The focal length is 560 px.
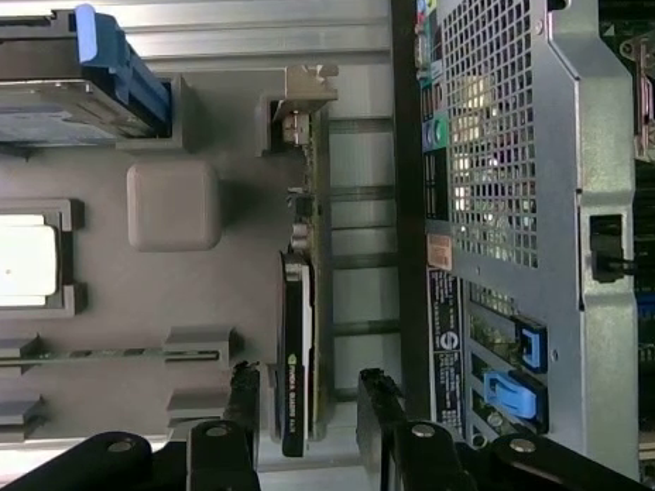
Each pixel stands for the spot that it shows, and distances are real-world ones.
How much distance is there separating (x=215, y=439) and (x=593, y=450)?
123mm

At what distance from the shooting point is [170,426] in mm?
299

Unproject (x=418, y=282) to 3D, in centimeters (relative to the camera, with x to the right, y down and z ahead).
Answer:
(5.1, 2.1, 31.8)

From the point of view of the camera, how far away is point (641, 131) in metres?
0.322

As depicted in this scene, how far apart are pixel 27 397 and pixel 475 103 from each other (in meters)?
0.285

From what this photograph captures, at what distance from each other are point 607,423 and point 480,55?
143mm

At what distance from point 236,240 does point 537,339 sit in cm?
17.9

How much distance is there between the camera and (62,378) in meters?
0.311

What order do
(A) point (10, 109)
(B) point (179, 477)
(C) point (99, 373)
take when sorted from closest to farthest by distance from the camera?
1. (B) point (179, 477)
2. (A) point (10, 109)
3. (C) point (99, 373)

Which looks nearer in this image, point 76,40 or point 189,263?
point 76,40

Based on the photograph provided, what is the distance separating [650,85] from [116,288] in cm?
32.3

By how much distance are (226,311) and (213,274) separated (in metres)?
0.022

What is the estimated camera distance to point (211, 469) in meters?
0.092

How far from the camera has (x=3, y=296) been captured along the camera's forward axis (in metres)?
0.289

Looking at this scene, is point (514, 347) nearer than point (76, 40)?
No

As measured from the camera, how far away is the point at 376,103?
32.4 cm

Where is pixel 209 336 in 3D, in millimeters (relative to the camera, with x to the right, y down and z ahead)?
(-66, 50, 308)

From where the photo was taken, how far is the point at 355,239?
1.082ft

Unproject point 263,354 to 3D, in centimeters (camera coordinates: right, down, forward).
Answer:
(-3.8, 6.3, 32.4)

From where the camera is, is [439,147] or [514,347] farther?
[439,147]

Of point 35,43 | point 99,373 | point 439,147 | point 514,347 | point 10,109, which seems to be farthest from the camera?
point 99,373

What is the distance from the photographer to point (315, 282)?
0.247 metres

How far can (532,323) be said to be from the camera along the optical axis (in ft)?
0.638
